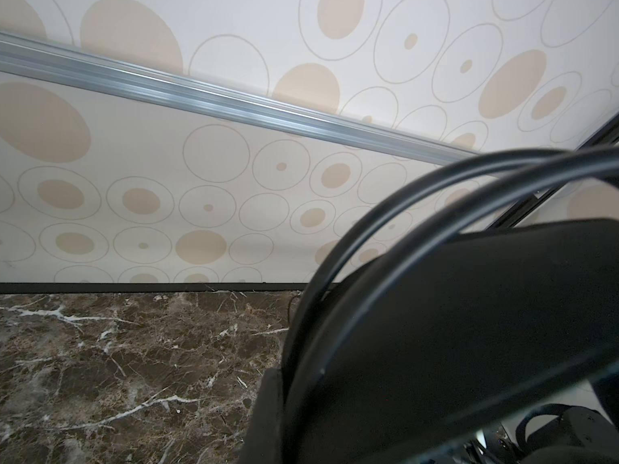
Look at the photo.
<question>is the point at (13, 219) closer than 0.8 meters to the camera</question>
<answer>yes</answer>
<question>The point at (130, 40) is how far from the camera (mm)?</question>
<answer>288 millimeters, roughly.</answer>
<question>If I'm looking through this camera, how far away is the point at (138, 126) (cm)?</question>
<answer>About 35.7 centimeters.</answer>
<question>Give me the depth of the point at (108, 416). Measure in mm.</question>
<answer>That's 411 millimeters.</answer>
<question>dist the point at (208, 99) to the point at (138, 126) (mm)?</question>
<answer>About 115 millimeters apart.</answer>
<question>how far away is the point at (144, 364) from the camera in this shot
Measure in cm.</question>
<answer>About 47.5 centimeters from the camera.</answer>
